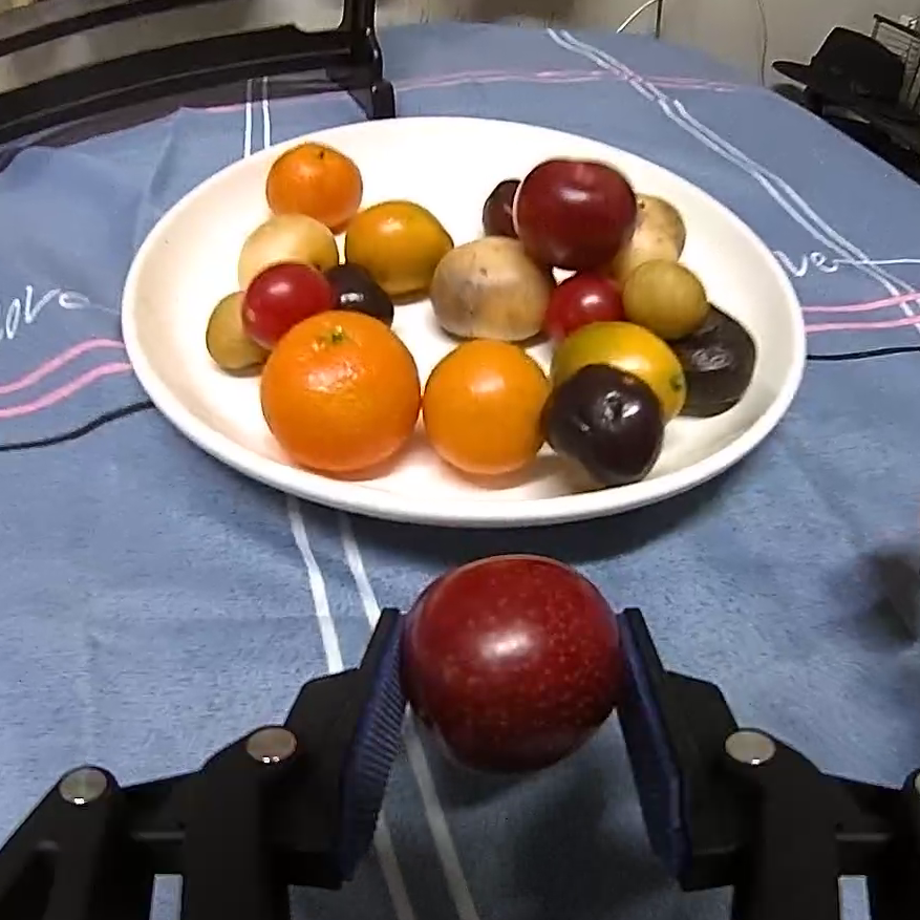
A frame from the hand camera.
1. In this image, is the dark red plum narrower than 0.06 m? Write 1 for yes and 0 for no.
1
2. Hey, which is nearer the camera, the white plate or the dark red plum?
dark red plum
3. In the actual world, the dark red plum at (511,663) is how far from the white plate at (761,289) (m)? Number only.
0.209
